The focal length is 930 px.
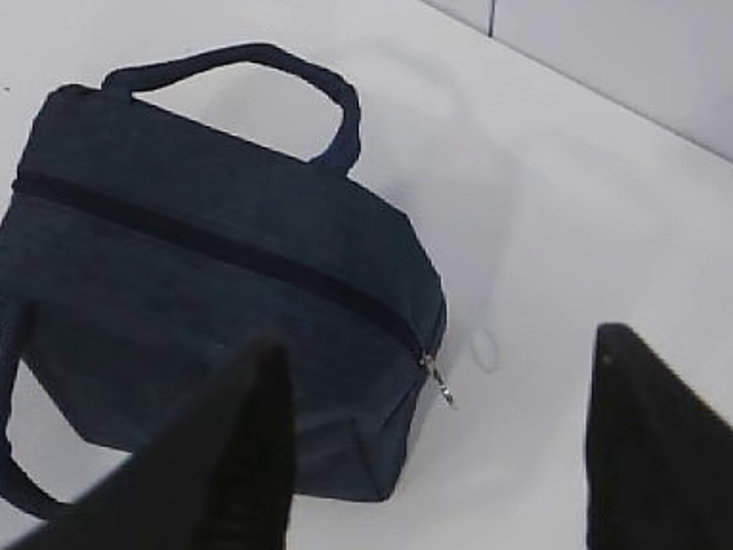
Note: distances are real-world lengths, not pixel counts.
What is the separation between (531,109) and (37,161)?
38.4 centimetres

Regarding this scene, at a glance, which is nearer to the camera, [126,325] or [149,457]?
[149,457]

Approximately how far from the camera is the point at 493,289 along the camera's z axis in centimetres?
64.2

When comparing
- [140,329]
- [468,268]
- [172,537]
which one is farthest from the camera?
[468,268]

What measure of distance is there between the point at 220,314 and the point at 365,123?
0.318 m

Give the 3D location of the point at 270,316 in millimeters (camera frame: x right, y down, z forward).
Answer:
(-43, 18, 430)

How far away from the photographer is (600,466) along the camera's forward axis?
0.110 m

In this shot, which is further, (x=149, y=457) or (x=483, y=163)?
(x=483, y=163)

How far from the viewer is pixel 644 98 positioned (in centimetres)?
67.1

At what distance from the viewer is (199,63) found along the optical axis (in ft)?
1.708

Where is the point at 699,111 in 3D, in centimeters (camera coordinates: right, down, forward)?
(23.8, -11.6, 64.9)

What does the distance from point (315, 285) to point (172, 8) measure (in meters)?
0.431

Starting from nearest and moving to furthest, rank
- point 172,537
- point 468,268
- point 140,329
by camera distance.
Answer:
point 172,537
point 140,329
point 468,268

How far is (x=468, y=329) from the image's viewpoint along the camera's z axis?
629 mm

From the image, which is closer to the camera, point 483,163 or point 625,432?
point 625,432

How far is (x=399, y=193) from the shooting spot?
0.682 meters

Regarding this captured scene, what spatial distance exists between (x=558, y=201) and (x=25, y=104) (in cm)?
41.1

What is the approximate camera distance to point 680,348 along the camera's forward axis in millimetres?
614

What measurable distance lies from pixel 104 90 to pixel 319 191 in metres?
0.132

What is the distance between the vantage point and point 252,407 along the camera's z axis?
0.100 metres

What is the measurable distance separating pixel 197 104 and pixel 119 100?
256 mm

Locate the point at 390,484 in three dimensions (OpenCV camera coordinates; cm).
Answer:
(1.5, 12.3, 56.7)

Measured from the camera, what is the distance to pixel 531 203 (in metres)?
0.673
